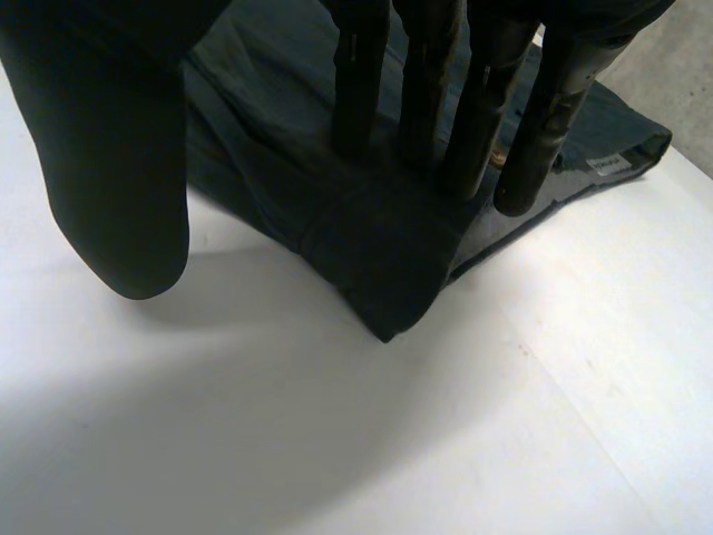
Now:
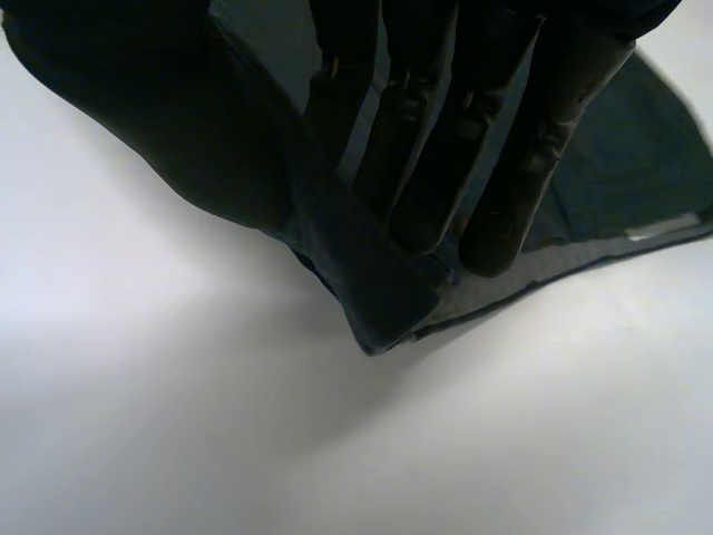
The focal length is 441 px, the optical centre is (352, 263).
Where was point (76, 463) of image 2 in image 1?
out of view
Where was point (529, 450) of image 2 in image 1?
out of view
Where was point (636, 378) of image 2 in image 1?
[537, 423]
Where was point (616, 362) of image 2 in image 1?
[505, 398]
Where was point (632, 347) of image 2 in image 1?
[527, 374]
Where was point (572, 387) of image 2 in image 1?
[433, 441]
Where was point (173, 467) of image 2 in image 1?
out of view
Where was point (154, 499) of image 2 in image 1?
out of view
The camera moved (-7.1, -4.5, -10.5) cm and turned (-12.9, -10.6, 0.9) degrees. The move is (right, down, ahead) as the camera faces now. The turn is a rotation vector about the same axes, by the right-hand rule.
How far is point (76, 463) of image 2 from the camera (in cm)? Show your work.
Match in image 1: out of view, so can't triangulate
Depth by eye ≈ 21.6 cm
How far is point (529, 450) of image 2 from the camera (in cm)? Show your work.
Match in image 1: out of view, so can't triangulate
Depth by eye ≈ 23.0 cm
